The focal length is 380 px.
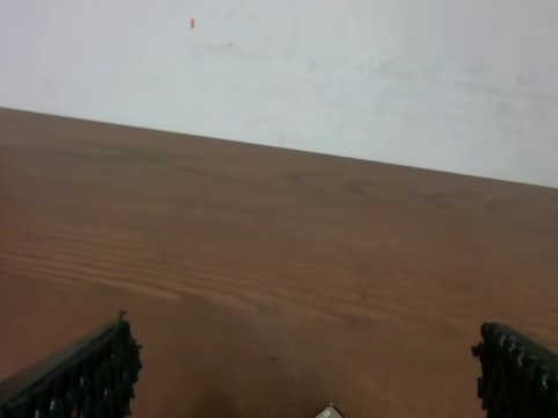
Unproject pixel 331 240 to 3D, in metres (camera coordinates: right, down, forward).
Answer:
(0.059, 0.035, 0.413)

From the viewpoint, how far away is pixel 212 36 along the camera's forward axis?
54.3 cm

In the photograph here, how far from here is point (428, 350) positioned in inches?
11.67

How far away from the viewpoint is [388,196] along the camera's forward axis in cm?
51.3

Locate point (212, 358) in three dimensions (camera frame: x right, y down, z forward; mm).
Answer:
(-47, 108, 279)

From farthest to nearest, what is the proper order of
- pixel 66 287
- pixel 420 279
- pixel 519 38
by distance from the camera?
pixel 519 38 > pixel 420 279 > pixel 66 287

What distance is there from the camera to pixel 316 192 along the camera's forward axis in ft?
1.65

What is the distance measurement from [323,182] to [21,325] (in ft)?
1.20

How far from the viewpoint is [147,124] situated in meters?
0.62

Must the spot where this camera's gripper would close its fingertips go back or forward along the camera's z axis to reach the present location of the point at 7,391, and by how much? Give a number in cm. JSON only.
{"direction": "back", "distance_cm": 2.7}

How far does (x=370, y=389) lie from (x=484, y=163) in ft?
1.57

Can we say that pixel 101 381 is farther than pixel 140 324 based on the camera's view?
No

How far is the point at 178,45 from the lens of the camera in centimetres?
55.5

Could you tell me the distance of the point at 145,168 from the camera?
1.686 ft

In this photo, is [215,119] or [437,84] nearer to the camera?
[437,84]

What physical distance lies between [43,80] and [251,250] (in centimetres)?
45.9

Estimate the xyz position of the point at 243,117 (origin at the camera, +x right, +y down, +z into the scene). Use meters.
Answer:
(-0.054, -0.143, 0.603)

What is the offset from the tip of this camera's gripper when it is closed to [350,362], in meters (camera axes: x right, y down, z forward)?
(0.045, 0.083, 0.187)

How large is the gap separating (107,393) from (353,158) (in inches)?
22.25

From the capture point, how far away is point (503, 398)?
0.264ft

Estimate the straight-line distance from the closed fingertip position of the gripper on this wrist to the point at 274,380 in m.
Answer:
0.19

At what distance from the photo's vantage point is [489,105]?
0.55 m

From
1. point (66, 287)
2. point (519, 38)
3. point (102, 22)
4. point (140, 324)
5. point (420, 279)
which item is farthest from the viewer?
point (102, 22)

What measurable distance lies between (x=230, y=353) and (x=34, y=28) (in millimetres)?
553

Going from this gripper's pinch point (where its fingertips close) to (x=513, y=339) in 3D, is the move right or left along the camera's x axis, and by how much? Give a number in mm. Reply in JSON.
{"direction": "right", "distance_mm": 42}

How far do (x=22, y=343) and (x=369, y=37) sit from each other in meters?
0.51

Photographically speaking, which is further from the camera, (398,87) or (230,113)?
(230,113)
